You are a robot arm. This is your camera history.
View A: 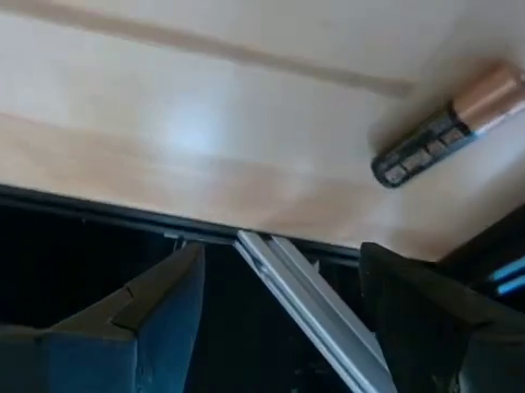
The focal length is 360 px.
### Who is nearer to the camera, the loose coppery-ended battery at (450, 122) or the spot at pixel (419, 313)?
The spot at pixel (419, 313) is in front.

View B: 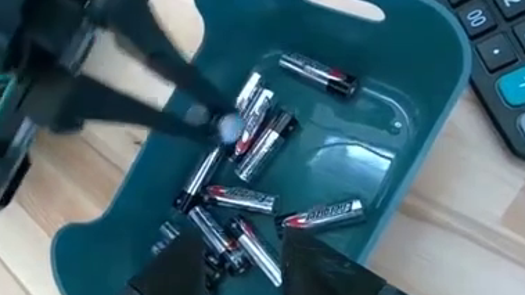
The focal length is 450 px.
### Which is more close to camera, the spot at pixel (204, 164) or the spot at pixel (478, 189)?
That's the spot at pixel (478, 189).

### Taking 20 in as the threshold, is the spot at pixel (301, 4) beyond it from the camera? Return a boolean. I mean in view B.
false

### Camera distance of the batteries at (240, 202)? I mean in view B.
It's about 10.7 in away.

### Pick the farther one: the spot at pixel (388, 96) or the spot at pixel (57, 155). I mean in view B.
The spot at pixel (57, 155), by depth.

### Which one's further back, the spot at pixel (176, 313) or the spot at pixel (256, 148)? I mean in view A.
The spot at pixel (256, 148).

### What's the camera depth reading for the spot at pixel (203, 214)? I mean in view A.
About 7.3 in.

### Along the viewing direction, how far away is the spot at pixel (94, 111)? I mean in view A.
Roughly 5.1 in from the viewpoint.

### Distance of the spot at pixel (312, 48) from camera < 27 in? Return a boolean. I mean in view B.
true

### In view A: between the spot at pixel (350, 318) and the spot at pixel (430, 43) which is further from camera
Farther: the spot at pixel (350, 318)

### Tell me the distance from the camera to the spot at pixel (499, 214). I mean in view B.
Estimated at 9.4 in.

